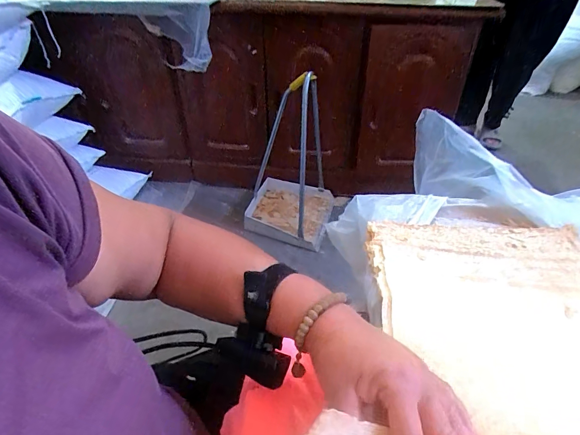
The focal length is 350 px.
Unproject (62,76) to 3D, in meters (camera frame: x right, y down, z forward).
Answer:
(-0.687, -0.426, 1.068)

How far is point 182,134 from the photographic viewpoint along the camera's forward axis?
4.287ft

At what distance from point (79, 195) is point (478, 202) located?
556mm

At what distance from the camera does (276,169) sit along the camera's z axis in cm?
139.0

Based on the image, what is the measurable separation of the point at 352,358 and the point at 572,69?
8.221 ft

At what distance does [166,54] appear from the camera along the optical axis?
3.263 ft

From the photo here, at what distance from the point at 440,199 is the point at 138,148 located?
111.3 cm

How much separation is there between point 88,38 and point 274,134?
607 mm

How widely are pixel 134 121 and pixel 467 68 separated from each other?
4.012ft

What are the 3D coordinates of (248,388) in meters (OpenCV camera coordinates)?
(-0.044, 0.179, 0.370)

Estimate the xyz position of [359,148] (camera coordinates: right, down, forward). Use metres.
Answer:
(0.236, -0.233, 1.205)

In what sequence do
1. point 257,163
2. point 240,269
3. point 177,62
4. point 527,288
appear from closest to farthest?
point 240,269 < point 527,288 < point 177,62 < point 257,163

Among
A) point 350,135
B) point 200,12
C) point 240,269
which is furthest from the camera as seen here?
point 350,135

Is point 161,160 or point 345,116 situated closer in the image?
point 345,116

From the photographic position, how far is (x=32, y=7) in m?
0.903

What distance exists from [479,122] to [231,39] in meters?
1.217

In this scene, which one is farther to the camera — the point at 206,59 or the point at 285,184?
the point at 285,184

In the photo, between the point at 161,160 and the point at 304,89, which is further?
the point at 161,160

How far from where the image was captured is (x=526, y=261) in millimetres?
455

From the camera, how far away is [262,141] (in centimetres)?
127.7

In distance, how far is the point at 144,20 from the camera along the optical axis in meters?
0.958

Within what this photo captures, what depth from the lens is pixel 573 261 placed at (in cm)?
44.7

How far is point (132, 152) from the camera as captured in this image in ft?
4.339
